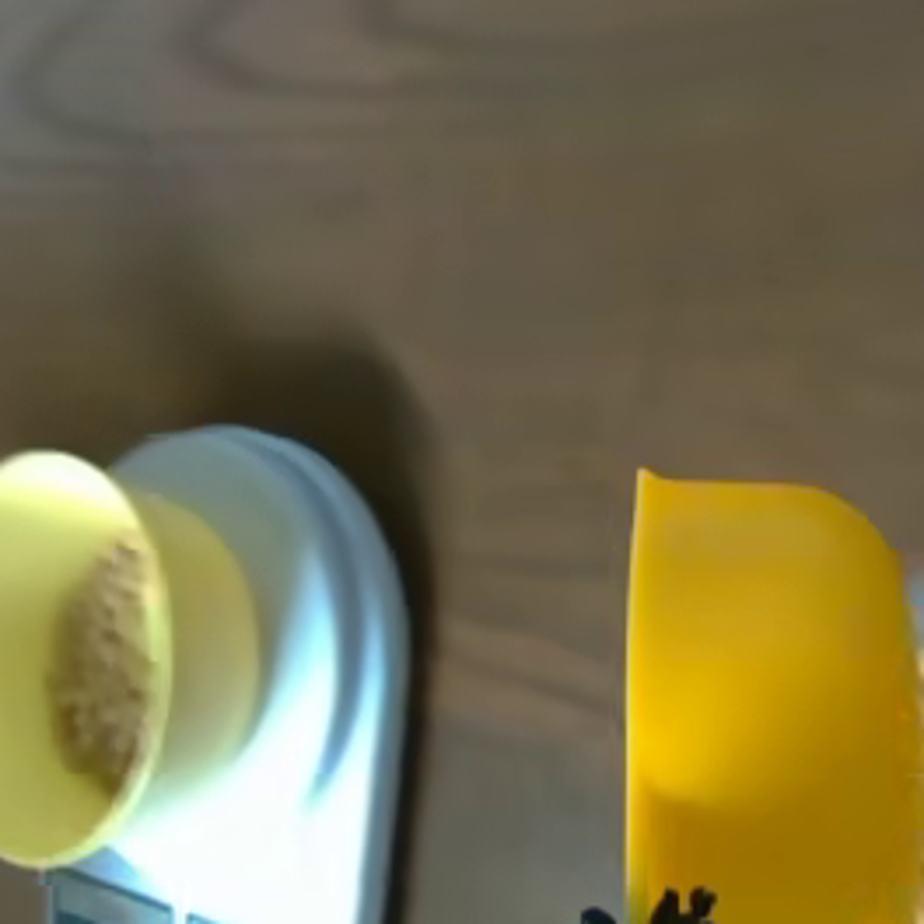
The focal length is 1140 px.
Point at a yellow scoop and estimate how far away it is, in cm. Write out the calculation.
Position in the image: (775, 743)
Opposite edges: (628, 749), (922, 749)
Apparent size = 922 - 628 = 294 px
True size ~ 3.2 cm
Distance = focal length * true size / apparent size = 1140 * 3.2 / 294 = 12.4 cm
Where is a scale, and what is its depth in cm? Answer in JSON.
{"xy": [215, 918], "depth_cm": 37.2}
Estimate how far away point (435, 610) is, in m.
0.36
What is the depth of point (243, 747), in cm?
34.2
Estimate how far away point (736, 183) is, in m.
0.31
